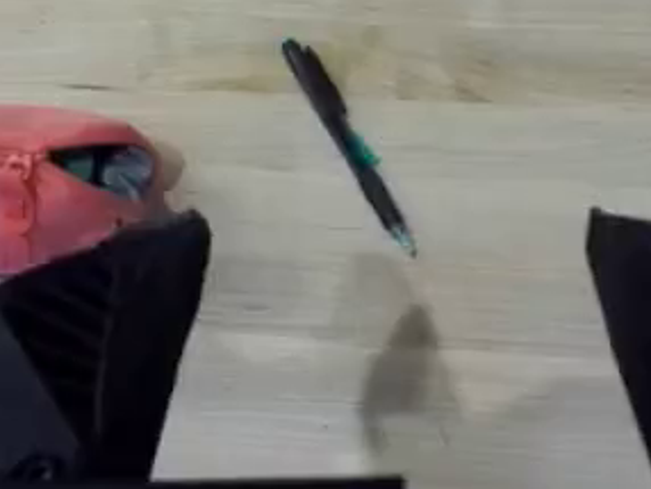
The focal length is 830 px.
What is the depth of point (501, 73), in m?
0.471
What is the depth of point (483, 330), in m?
0.432
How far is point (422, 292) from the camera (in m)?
0.440
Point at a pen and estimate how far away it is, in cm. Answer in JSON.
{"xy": [303, 64], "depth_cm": 47.3}
